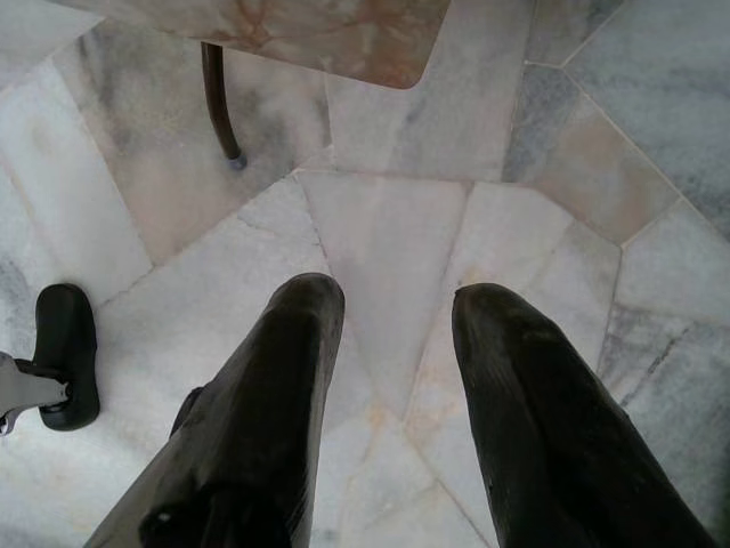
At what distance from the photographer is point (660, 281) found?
2.168 feet

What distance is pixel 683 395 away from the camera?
0.666 m

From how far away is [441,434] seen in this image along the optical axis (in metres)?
0.654

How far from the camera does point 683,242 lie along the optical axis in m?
0.660

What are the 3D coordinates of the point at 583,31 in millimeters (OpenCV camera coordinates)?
(315, -340, 651)

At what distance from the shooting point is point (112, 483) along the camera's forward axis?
0.637 metres

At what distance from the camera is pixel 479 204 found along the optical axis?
648mm

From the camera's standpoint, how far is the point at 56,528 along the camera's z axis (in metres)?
0.637

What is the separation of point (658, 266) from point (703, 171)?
152mm

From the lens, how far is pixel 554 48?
649mm

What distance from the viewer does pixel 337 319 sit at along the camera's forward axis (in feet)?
0.287

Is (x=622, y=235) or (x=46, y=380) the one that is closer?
(x=46, y=380)

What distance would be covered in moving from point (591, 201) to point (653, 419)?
0.331 m

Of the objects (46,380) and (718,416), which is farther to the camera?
(718,416)

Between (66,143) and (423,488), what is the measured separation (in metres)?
0.691

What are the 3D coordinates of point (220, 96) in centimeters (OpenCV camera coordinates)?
(-15.6, -19.0, 50.3)

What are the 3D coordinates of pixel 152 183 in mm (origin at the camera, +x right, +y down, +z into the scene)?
(-289, -119, 629)

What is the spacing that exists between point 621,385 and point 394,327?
0.344m

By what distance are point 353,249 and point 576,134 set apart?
36.0cm

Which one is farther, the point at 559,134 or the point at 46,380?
the point at 559,134

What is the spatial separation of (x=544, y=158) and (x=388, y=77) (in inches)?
15.24
